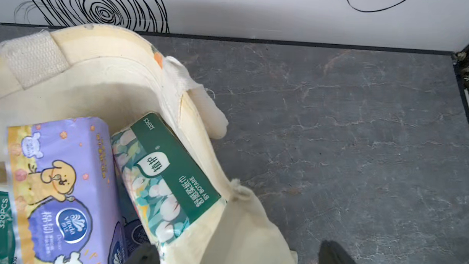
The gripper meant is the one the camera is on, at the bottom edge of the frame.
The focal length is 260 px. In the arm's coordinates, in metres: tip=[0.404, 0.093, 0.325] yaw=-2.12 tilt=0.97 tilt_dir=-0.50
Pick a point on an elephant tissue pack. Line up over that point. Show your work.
Elephant tissue pack: pixel (70, 236)
Where the gripper would land: (254, 261)
Error right in the picture ≈ -0.122 m
Error up in the picture ≈ 0.012 m
Picture right, in the arm's axes = (cos(yaw), sin(yaw)) = (cos(-2.12), sin(-2.12)) = (-0.522, -0.853)
Picture up, in the arm's axes = (-sin(yaw), cos(yaw)) = (0.853, -0.522)
Move = error right * picture right + error up * picture up = -0.122 * (-0.522, -0.853) + 0.012 * (0.853, -0.522) = (0.074, 0.098) m
New position = tip + move = (0.404, 0.093) + (0.074, 0.098) = (0.478, 0.191) m
Length of the move = sqrt(0.074^2 + 0.098^2) = 0.123 m
Already lined up (within 0.02 m)? 0.123 >= 0.02, so no
